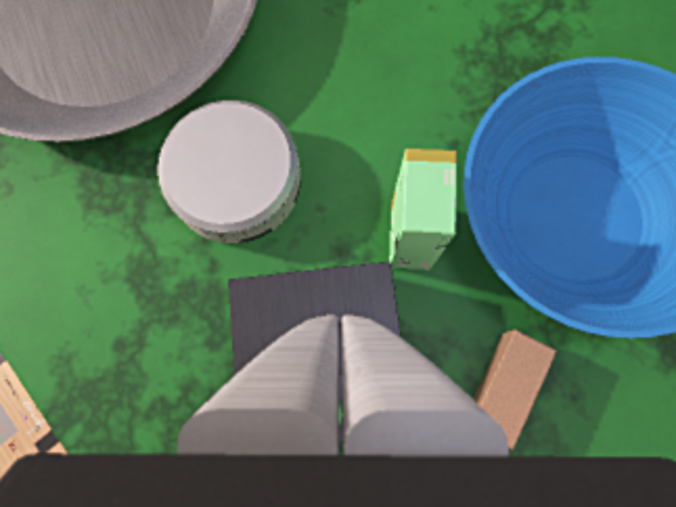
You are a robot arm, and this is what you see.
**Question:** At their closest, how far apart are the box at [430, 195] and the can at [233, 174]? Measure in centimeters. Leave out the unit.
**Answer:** 6.0

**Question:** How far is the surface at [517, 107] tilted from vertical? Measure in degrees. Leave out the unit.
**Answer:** 31

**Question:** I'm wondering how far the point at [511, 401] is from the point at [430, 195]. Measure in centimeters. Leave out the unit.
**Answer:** 12.5

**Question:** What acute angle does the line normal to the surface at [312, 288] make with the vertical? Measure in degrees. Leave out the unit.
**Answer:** 0

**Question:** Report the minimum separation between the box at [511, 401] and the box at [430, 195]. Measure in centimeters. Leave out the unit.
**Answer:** 5.8

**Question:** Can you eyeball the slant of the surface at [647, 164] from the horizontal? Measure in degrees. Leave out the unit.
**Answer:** 52

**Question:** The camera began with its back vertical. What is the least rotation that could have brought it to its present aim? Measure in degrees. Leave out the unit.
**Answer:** 77

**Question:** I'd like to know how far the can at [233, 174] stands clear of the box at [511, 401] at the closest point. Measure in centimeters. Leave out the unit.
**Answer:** 15.0

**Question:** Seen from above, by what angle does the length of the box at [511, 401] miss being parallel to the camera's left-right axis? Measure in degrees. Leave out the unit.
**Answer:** 62

